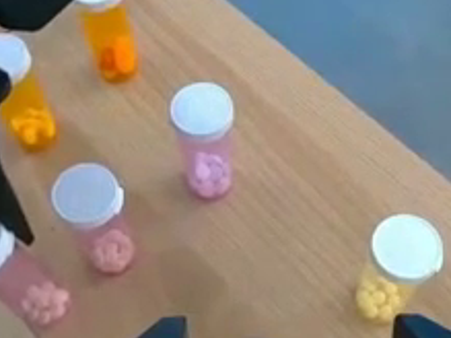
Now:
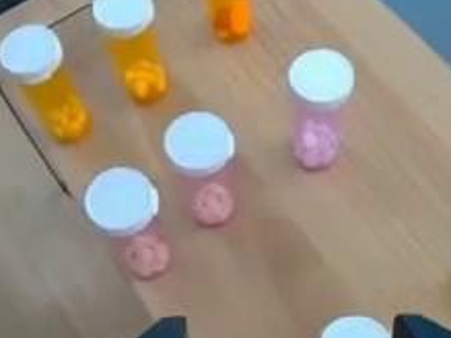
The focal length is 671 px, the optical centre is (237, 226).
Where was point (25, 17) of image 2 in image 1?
out of view
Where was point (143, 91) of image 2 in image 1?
[32, 138]
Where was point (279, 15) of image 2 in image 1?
[161, 50]
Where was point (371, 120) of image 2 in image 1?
[261, 145]
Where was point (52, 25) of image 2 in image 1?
out of view
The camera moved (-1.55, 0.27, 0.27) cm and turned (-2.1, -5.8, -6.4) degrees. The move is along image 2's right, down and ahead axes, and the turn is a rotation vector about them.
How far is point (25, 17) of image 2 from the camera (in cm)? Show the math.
Same point in image 1: out of view, so can't triangulate
Depth by eye: about 37.7 cm
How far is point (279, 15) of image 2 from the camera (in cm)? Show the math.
Same point in image 1: (161, 50)
Lens distortion: small
Without the rotation = (161, 50) rotated by (2.1, 5.8, 6.4) degrees = (250, 21)
Parallax in x = 250 - 279 = -29 px
Pixels from centre = 250 - 237 = 13 px
Depth = (focal length * move right - pixels from centre * move ahead) / parallax = (671 * (-1.55) - 13 * 0.27) / (-29) = (-1040.05 - 3.51) / (-29) = -1043.56 / (-29) = 36.0 cm
